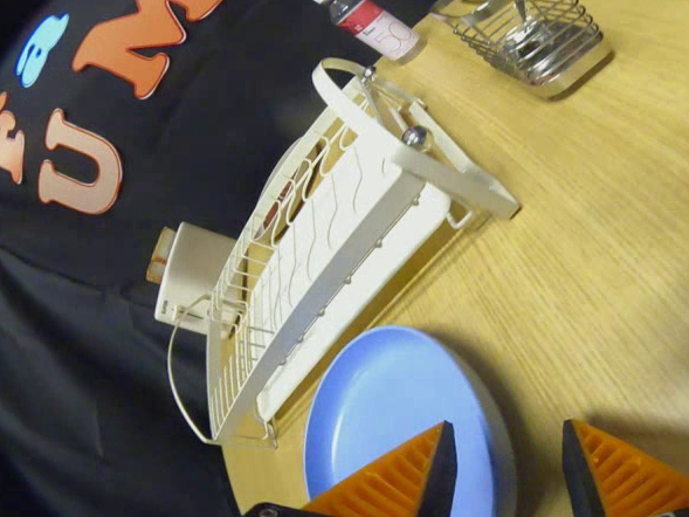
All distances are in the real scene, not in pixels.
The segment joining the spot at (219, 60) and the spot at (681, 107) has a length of 75.9 centimeters.
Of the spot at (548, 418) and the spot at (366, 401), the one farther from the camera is the spot at (366, 401).
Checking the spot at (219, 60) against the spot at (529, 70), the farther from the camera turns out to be the spot at (219, 60).
